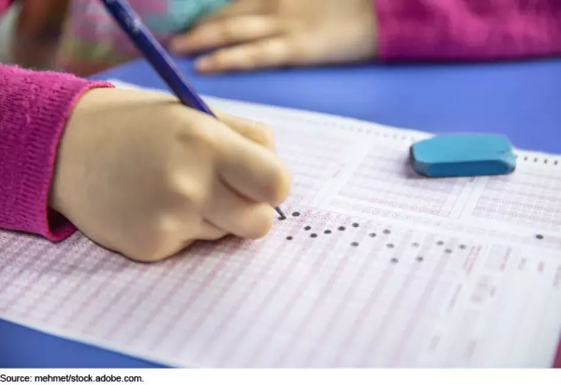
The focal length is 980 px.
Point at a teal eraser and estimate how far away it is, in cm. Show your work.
Pixel: (463, 155)
Edge pixels: (409, 155), (514, 154)
Apparent size = √((514 − 409)² + (155 − 154)²) = 105 px
True size ≈ 3.8 cm
Distance = focal length × true size / apparent size = 980 × 3.8 / 105 = 35.5 cm
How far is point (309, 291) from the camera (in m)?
0.295
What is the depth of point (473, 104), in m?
0.419
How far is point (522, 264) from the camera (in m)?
0.304
